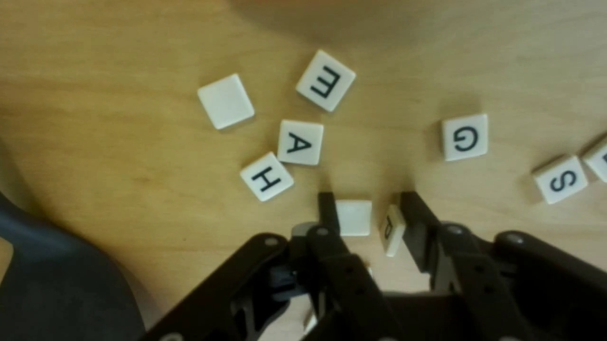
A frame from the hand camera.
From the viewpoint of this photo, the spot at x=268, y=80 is 15 cm away.
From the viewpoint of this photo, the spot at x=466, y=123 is 15 cm away.
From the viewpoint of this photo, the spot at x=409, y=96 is 15 cm away.
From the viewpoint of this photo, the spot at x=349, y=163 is 16 cm away.
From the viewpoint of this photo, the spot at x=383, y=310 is 8 cm away.
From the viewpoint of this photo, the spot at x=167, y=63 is 14 cm away.
